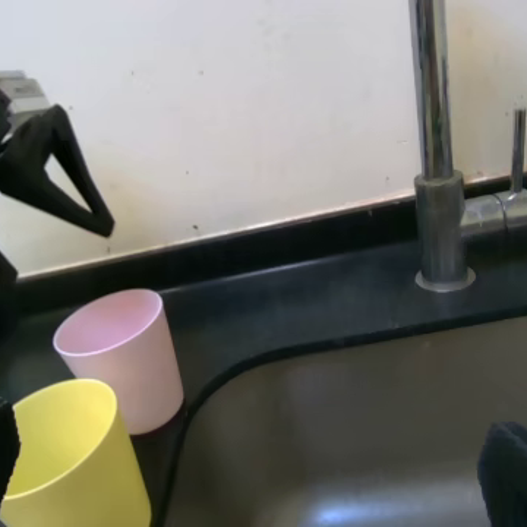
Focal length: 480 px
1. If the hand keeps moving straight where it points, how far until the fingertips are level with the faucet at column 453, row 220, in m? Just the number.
0.283
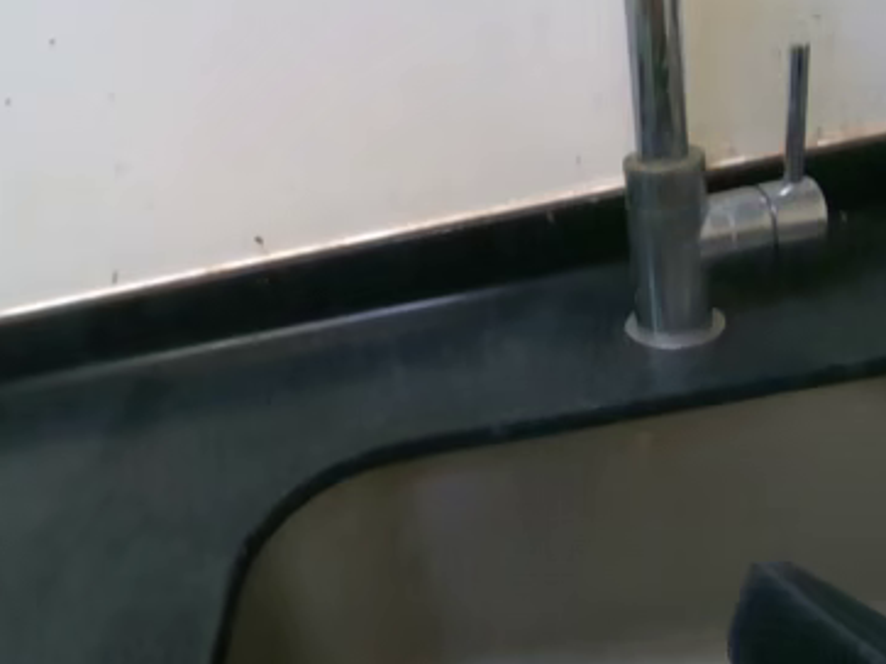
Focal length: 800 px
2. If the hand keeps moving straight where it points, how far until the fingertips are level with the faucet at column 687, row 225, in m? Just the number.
0.284
